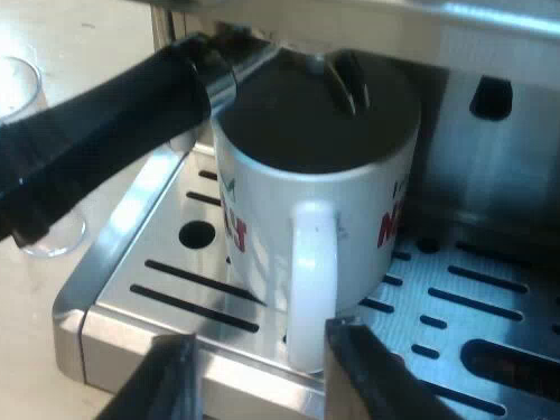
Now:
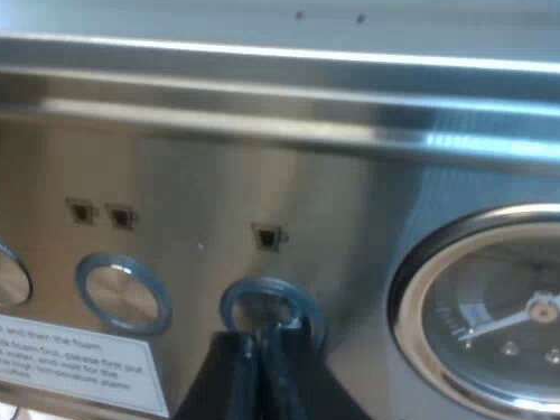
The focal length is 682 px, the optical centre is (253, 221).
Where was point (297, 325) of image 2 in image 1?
out of view
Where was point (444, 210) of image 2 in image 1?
out of view
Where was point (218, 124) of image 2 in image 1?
out of view
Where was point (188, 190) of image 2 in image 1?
out of view
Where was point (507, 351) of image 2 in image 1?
out of view
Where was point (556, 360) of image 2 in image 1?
out of view
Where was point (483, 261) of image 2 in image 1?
out of view
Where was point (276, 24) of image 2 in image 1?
out of view
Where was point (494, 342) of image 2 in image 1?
out of view
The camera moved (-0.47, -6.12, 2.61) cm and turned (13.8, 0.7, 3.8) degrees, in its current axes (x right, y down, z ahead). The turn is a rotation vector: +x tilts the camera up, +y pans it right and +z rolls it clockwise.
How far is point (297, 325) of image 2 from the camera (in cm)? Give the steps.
In image 1: out of view, so can't triangulate
Depth by eye ≈ 12.1 cm
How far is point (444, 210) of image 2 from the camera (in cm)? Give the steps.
In image 1: out of view, so can't triangulate
Depth by eye ≈ 9.9 cm
